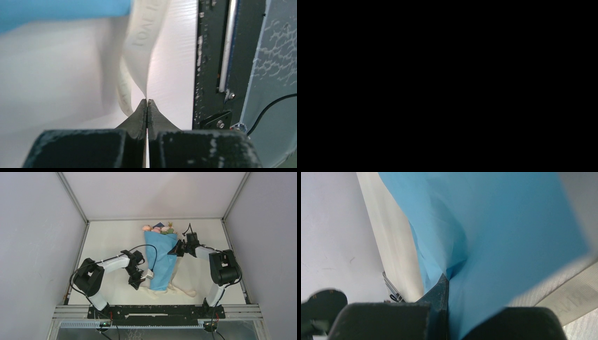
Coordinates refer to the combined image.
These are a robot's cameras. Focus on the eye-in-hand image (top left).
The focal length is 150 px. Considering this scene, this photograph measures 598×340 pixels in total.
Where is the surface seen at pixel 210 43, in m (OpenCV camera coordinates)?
(0.082, -0.056, 0.201)

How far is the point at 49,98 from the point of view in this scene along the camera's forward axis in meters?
0.139

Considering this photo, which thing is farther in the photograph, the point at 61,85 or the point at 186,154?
the point at 61,85

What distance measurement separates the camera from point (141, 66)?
0.168 metres

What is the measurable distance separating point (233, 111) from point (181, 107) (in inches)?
5.08

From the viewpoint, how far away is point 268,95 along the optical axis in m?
0.326

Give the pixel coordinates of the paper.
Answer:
(52, 10)

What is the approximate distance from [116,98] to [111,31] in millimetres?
73

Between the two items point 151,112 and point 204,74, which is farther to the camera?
point 204,74

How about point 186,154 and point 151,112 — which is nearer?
point 186,154

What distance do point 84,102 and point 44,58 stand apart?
55mm

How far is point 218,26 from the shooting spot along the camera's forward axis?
7.70 inches

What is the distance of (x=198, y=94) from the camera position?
0.229 meters

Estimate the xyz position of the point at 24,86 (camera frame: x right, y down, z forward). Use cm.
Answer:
(-10.7, 0.2, 12.7)

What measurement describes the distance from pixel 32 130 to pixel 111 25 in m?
0.126

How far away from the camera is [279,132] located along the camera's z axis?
0.447 meters

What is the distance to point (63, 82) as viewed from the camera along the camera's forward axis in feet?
0.459

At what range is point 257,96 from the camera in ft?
1.009
